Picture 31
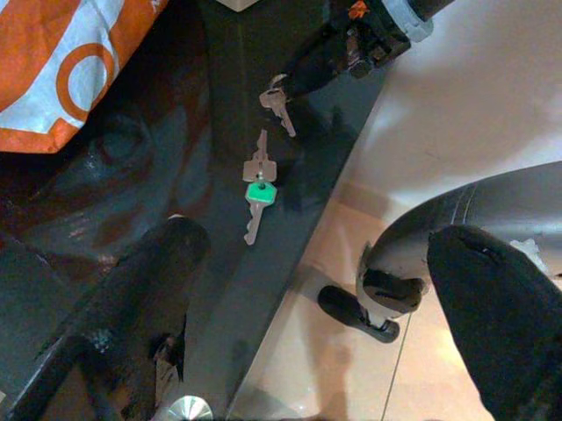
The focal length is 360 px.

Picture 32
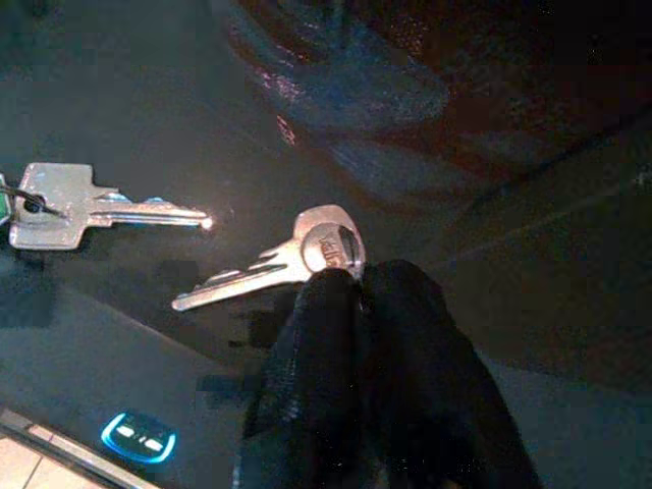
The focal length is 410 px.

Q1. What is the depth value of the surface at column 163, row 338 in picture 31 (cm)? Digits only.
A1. 7.4

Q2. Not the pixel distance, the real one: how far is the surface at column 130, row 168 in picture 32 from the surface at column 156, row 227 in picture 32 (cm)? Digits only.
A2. 2.0

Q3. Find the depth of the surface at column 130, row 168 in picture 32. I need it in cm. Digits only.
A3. 12.4

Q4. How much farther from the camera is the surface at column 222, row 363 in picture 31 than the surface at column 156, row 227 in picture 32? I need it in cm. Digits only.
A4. 10.6

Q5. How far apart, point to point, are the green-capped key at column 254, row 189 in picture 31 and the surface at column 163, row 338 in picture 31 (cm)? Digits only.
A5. 20.0

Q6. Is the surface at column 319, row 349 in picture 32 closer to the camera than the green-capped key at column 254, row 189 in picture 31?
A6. Yes

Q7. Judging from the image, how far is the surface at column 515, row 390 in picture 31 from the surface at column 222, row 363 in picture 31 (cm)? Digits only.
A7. 19.1

